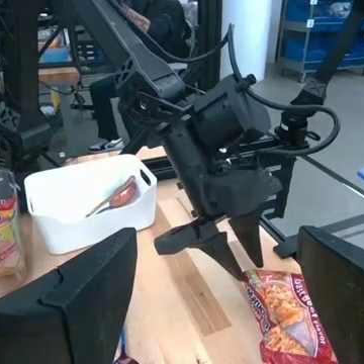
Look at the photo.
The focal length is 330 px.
The white rectangular tub at 87,206 sits 0.63 metres from the camera.
The point at 251,29 has a depth from the camera of 4.37 metres.
The segment joining the white rectangular tub at 87,206 and the point at 251,29 has a length of 4.43 metres.
Judging by eye, the point at 360,79 is 5.13 metres from the camera.
